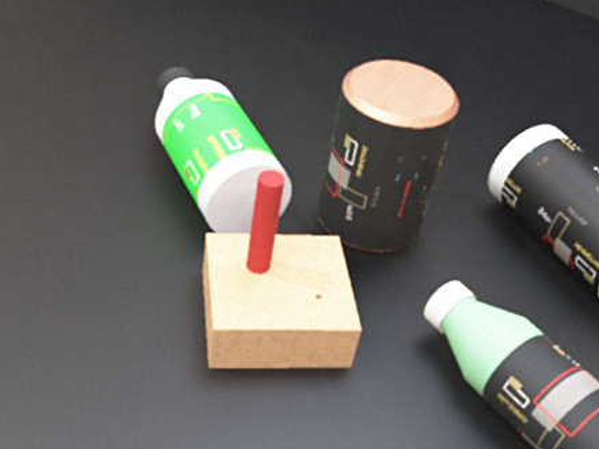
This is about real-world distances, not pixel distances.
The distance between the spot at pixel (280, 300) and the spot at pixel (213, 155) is 11.5 cm.
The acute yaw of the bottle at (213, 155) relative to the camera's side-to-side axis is 64 degrees.
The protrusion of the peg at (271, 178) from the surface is 6.6 cm.
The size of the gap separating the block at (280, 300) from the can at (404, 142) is 2.9 cm.
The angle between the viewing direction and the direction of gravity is 50 degrees.
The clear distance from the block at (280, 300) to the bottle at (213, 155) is 2.5 cm.
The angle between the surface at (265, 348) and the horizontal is 90 degrees.
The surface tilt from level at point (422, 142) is 90 degrees.
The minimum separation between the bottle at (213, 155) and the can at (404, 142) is 2.5 cm.
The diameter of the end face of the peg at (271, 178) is 1.5 cm.
